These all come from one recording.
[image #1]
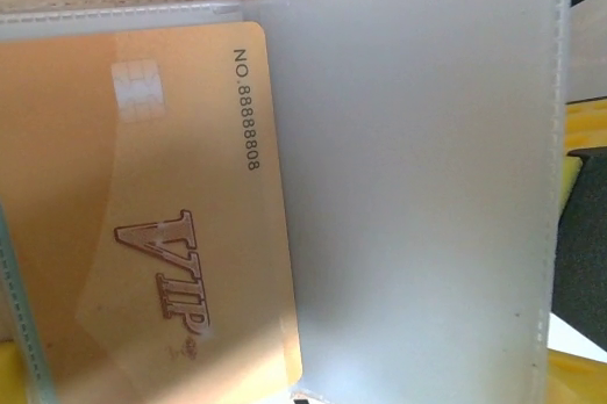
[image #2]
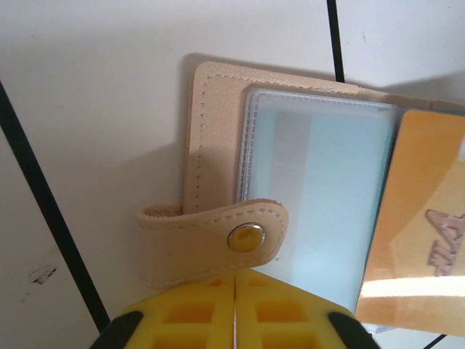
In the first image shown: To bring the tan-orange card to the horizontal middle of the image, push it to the right.
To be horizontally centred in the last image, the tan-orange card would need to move left.
